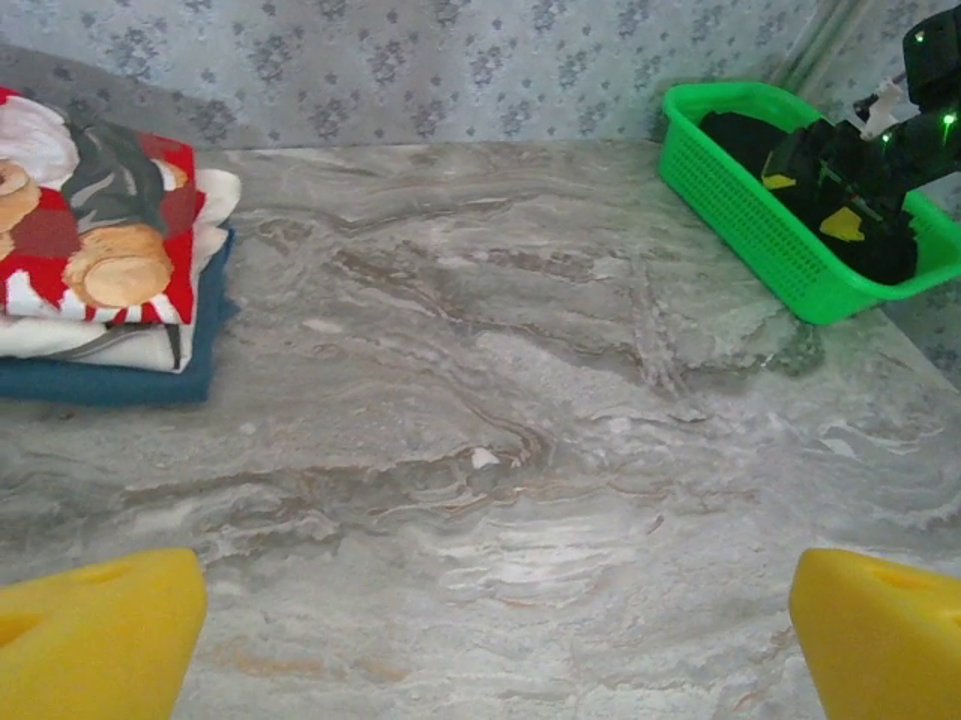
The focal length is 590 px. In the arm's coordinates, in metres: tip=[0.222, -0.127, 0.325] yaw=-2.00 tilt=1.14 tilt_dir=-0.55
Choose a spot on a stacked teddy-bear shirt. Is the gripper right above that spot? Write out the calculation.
Stacked teddy-bear shirt: at (90, 225)
Going straight down, the gripper lands: below the image
Gap right in the image ≈ -0.221 m
Gap up in the image ≈ 0.275 m
Image right, in the arm's axes = (cos(yaw), sin(yaw)) = (cos(-2.00), sin(-2.00)) = (-0.416, -0.909)
Image up, in the arm's axes = (-sin(yaw), cos(yaw)) = (0.909, -0.416)
Move = gap right × image right + gap up × image up = -0.221 × (-0.416, -0.909) + 0.275 × (0.909, -0.416) = (0.342, 0.086) m
New position = tip + move = (0.222, -0.127) + (0.342, 0.086) = (0.564, -0.041) m
Length of the move = √(0.342² + 0.086²) = 0.353 m
Lined up (within 0.02 m)? 0.353 ≥ 0.02, so no
